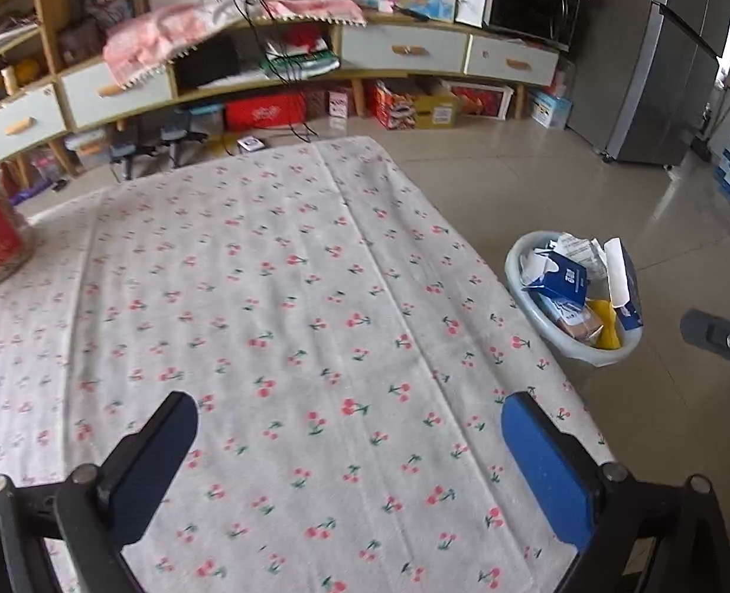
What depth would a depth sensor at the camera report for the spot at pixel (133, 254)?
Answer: I'd estimate 12.6 in.
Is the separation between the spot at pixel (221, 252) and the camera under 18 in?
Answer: yes
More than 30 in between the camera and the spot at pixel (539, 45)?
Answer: yes
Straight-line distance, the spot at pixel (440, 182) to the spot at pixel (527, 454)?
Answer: 39.2 in or so.
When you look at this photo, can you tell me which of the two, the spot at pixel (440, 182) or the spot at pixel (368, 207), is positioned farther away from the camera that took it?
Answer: The spot at pixel (440, 182) is deeper.
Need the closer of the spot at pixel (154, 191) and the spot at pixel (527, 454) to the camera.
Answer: The spot at pixel (527, 454) is the nearer one.
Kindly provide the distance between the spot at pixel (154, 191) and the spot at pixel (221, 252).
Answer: Looks like 6.4 in.
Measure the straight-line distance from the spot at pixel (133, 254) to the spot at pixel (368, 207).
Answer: It comes to 10.2 in.
